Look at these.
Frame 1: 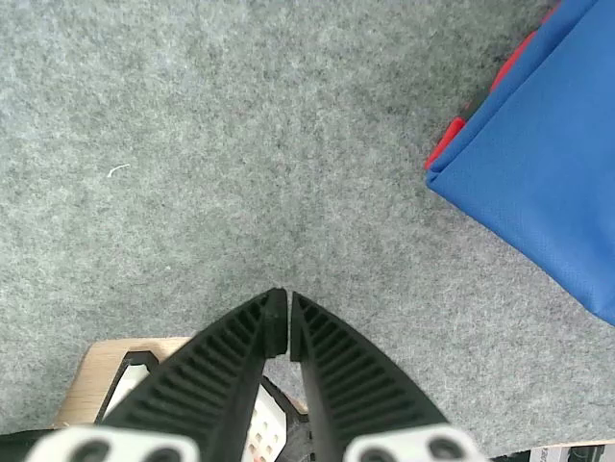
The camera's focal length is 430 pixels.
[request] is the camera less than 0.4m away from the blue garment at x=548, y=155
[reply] yes
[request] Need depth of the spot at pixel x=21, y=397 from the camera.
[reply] roughly 0.251m
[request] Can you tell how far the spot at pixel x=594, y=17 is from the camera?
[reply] roughly 0.177m
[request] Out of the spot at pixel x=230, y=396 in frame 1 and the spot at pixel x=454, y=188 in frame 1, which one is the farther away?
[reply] the spot at pixel x=454, y=188 in frame 1
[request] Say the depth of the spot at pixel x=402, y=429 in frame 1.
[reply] roughly 0.081m
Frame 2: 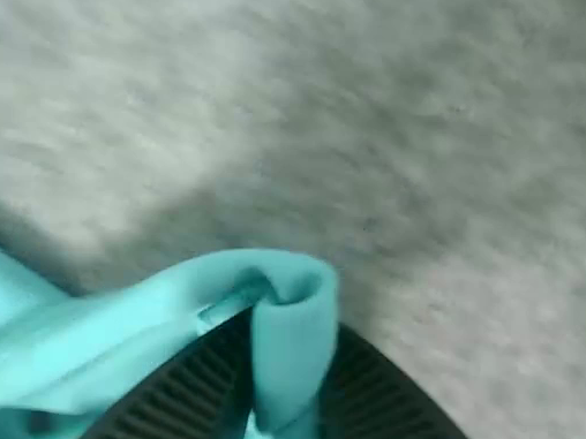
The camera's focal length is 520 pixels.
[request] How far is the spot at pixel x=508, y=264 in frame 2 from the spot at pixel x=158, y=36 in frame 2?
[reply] roughly 0.096m
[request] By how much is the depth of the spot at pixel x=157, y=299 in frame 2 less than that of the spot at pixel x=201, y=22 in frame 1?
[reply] 0.072m
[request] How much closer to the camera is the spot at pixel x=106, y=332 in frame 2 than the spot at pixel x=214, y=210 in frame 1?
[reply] 0.099m
